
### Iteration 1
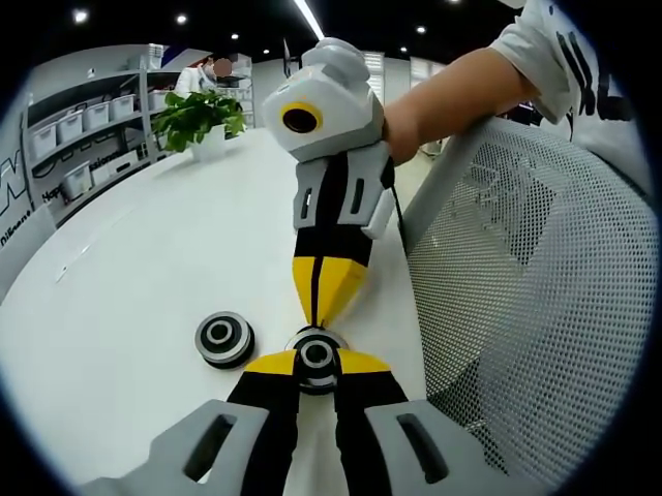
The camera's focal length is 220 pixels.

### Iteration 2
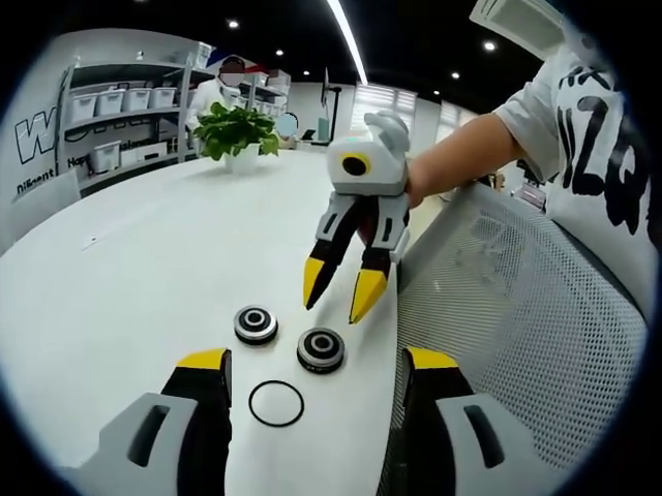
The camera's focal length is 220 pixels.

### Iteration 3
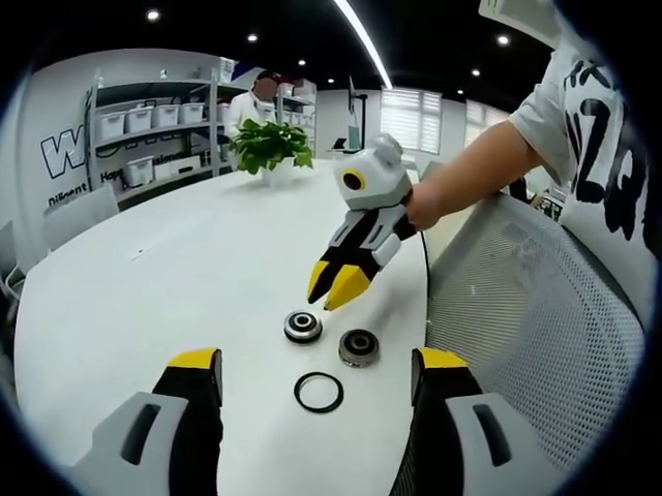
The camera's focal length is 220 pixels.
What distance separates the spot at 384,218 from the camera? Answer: ~22.8 cm
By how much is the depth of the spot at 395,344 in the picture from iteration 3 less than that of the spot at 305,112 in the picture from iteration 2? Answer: 447.5 cm
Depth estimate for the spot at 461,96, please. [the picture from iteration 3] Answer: ~346.9 cm
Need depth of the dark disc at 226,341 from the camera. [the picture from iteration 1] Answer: ~12.5 cm
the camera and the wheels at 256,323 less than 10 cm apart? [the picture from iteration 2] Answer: No
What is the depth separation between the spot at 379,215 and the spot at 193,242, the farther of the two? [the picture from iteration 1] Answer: ~12.0 cm
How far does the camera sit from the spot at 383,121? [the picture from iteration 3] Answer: ~467.2 cm
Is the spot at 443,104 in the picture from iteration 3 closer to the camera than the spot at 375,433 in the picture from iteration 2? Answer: No
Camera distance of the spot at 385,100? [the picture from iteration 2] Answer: ~434.9 cm
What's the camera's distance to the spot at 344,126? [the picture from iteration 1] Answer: ~12.3 cm
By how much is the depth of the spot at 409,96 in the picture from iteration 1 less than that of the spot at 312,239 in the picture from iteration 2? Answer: 21.6 cm
